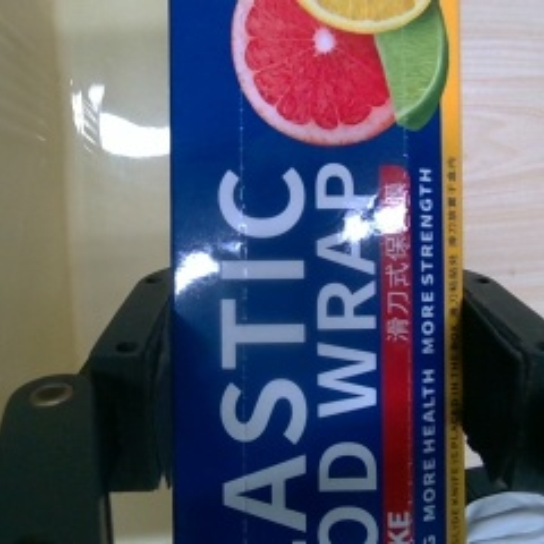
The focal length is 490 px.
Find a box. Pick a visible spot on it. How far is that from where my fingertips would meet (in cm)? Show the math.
Where the fingertips would meet: pixel (305, 304), depth ~ 11.4 cm
Box: pixel (313, 85), depth ~ 8.3 cm
Ahead = object depth - fingertip depth = 8.3 - 11.4 = -3.1 cm
Right of the fingertips ~ -0.1 cm
Down from the fingertips ~ -3.9 cm
Distance = sqrt(ahead**2 + right**2 + down**2) = sqrt((-3.1)**2 + (-0.1)**2 + (-3.9)**2) = 5.0 cm
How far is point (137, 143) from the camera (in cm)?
30.5
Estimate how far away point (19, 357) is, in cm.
21.9
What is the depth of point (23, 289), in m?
0.228
